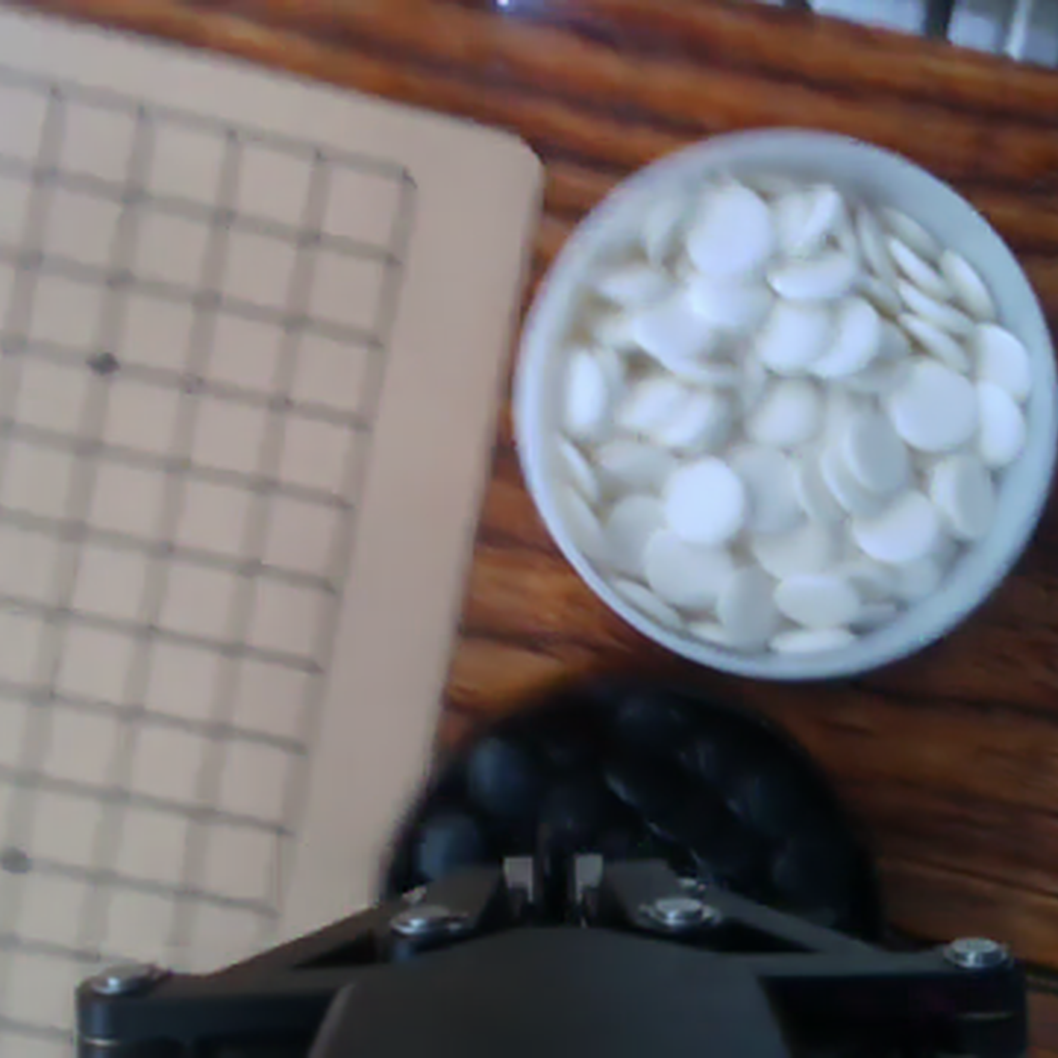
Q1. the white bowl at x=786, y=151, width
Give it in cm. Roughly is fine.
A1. Something like 13 cm.

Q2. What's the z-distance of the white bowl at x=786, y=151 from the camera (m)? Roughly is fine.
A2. The white bowl at x=786, y=151 sits about 0.32 m away.

